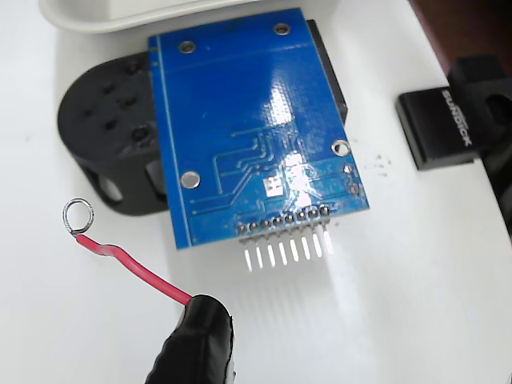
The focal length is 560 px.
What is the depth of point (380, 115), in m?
0.35
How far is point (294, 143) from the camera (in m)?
0.26
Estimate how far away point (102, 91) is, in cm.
27.8
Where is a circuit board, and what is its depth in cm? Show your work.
Location: (258, 160)
Edge pixels: (160, 144), (337, 108)
Apparent span = √((337 − 160)² + (144 − 108)²) = 181 px
Actual span ≈ 8.6 cm
Distance = focal length × actual span ÷ apparent span = 560 × 8.6 ÷ 181 = 26.6 cm
